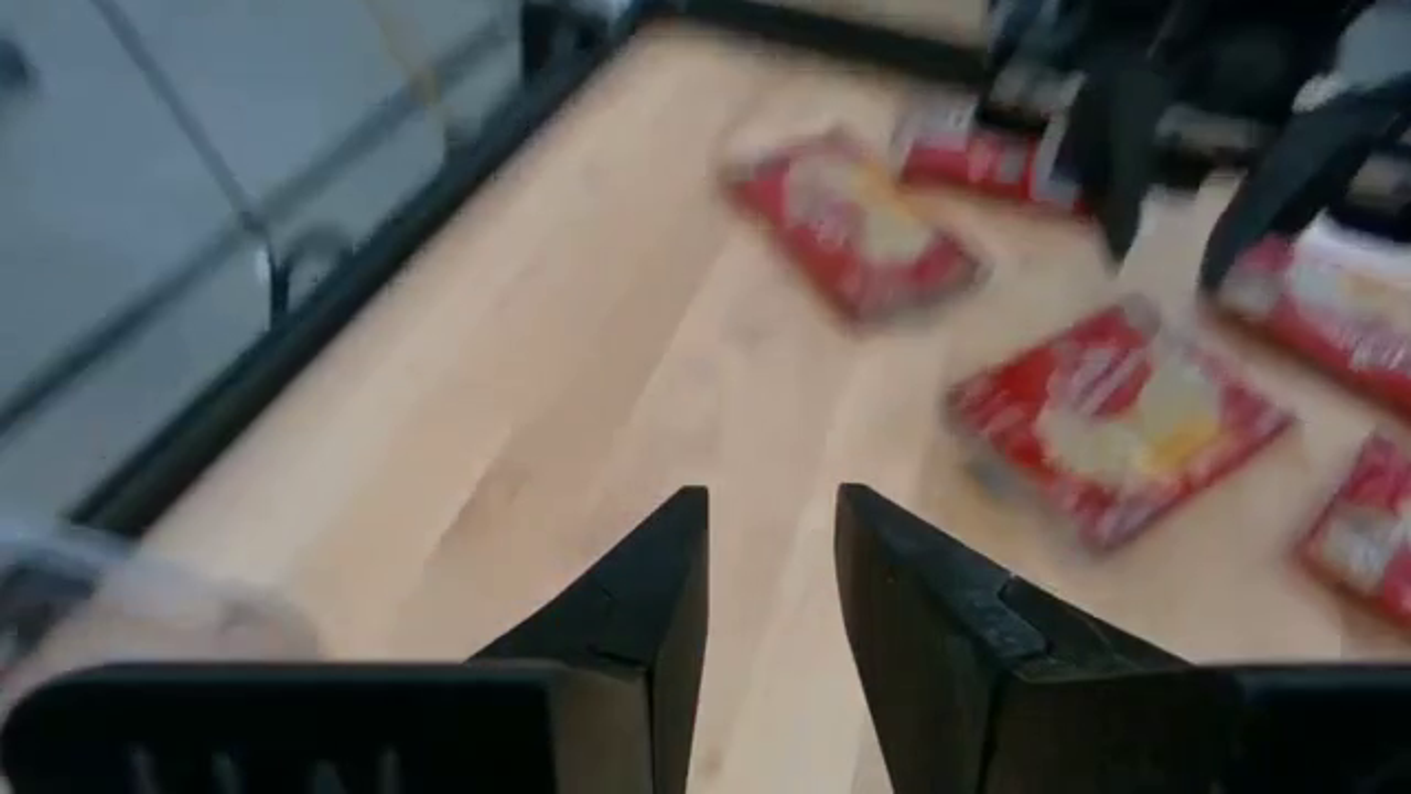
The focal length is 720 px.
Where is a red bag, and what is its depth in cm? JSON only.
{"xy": [1354, 548], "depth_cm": 31.2}
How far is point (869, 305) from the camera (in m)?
0.391
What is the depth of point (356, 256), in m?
0.383
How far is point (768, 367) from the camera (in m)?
0.375
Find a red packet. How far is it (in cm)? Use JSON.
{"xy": [1114, 420], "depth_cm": 35.1}
